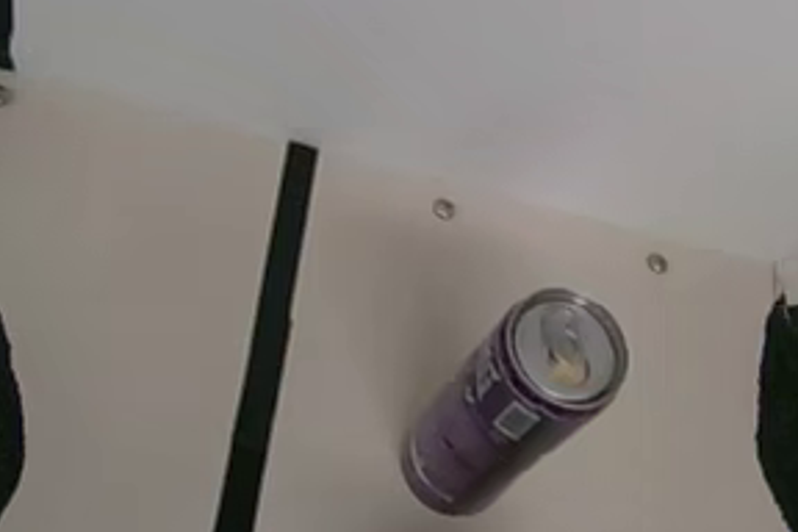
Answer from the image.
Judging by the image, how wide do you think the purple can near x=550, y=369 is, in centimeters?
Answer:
I'd estimate 5.3 centimeters.
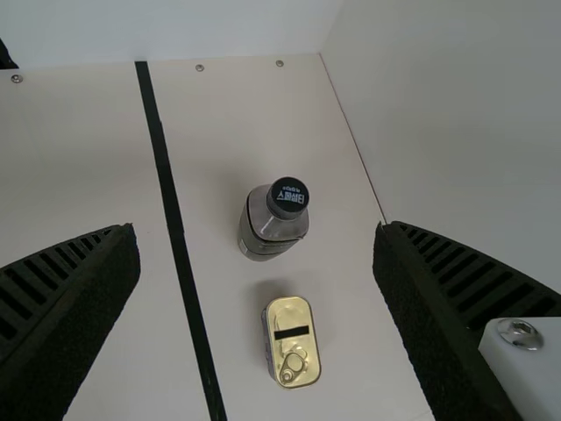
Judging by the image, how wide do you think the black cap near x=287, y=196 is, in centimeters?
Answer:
I'd estimate 4.3 centimeters.
